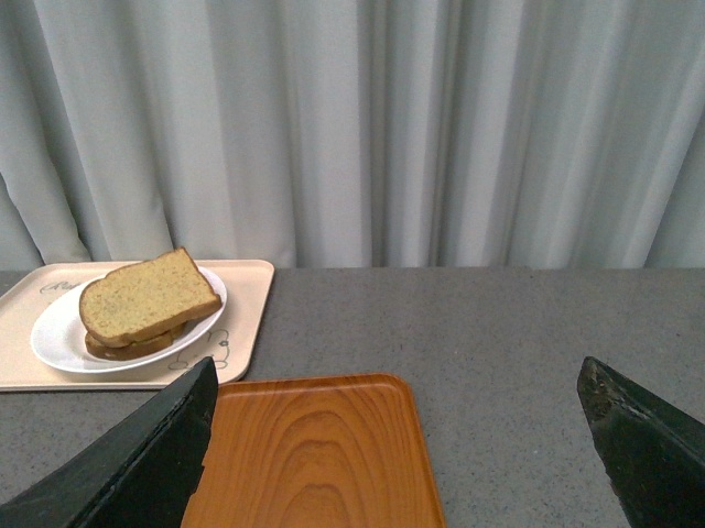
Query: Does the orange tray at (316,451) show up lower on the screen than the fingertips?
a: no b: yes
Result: b
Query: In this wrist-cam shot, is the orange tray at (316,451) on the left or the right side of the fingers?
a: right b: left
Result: b
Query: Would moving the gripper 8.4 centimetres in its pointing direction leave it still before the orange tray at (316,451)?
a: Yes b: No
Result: a
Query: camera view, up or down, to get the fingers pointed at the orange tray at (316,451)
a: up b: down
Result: b
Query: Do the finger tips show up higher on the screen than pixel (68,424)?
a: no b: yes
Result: b
